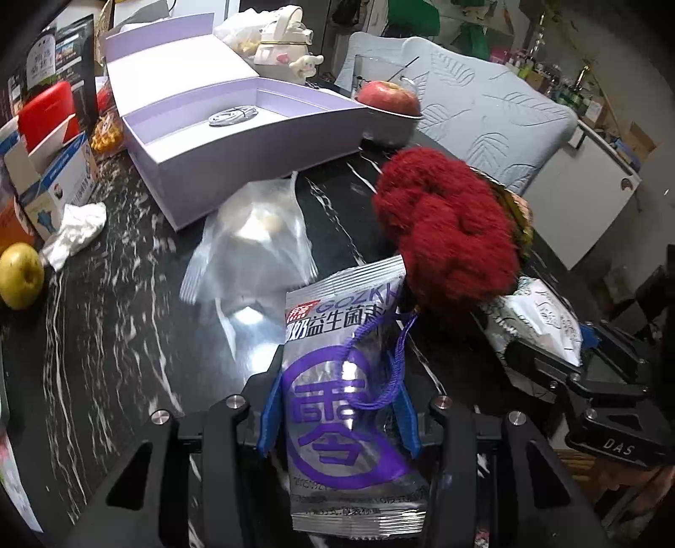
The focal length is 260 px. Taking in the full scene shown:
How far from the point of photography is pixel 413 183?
0.139m

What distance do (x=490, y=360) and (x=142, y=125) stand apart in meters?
0.445

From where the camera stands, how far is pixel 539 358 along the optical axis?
0.104 m

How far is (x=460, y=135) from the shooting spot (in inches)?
16.47

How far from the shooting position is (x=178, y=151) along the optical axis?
231mm

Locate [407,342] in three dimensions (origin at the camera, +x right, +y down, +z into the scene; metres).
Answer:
(0.042, 0.033, 0.144)

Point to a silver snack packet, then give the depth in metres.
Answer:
(345, 404), 0.071 metres

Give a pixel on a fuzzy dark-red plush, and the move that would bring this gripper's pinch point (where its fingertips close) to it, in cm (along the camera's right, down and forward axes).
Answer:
(446, 228), offset (5.4, -6.2, -1.5)

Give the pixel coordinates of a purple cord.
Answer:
(379, 370)

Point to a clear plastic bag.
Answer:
(253,240)

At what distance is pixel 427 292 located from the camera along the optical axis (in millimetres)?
122

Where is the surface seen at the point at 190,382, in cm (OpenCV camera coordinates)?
(-7.4, 5.0, 11.1)

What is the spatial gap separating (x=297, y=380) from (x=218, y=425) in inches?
1.17

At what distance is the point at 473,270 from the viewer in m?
0.103

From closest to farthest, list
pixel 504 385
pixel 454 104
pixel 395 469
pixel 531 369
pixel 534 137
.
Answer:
pixel 395 469
pixel 531 369
pixel 504 385
pixel 534 137
pixel 454 104

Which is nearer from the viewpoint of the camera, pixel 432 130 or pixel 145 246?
pixel 145 246

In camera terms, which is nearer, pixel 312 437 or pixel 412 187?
pixel 312 437

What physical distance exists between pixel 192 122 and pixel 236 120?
7.1cm

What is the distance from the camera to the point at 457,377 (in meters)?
0.135

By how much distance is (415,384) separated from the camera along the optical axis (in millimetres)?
86

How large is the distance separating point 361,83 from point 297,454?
0.447 meters
